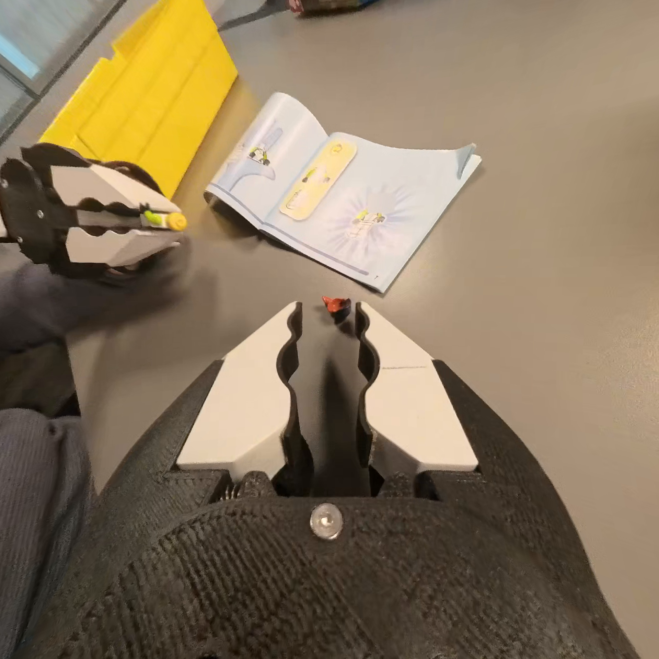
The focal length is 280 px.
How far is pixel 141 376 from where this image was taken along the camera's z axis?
24.1 cm

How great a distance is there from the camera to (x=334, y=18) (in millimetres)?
348

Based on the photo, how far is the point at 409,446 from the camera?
0.067 m

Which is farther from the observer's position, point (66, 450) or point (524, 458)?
point (66, 450)

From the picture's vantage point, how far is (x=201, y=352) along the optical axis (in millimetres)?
218

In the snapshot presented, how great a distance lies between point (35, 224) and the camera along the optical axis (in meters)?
0.205

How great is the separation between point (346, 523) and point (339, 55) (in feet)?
1.382

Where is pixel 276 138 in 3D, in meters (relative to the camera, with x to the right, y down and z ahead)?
(-0.044, -0.157, 0.227)

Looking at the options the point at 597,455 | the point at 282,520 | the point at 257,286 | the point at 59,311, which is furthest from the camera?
the point at 59,311

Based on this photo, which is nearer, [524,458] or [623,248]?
[524,458]

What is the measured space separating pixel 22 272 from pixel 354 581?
43.0 cm

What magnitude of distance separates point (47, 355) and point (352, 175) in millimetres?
2334

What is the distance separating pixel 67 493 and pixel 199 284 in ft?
0.662

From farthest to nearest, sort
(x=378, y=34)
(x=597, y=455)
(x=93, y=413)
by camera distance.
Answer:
1. (x=378, y=34)
2. (x=93, y=413)
3. (x=597, y=455)

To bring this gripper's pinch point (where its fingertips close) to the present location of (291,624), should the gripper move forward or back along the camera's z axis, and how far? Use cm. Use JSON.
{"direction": "back", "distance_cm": 11.4}

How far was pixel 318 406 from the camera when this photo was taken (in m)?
0.155

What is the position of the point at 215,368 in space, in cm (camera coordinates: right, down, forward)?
(-3.8, 1.3, 9.1)

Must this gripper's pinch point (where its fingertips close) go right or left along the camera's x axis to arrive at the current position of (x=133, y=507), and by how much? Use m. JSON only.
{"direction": "left", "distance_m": 0.039}

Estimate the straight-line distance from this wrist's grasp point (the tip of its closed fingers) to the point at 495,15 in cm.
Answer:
27.0

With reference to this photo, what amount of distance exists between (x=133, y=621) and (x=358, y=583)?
0.033 meters

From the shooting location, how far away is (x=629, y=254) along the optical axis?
117 millimetres

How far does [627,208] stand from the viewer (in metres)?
0.124

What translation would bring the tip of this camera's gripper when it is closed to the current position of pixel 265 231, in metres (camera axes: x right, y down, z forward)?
(-0.052, -0.066, 0.072)

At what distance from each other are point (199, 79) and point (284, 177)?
283 millimetres

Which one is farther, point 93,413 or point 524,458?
point 93,413

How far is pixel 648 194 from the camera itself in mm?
123

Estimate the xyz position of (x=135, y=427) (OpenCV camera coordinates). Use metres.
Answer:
(-0.154, 0.078, 0.220)
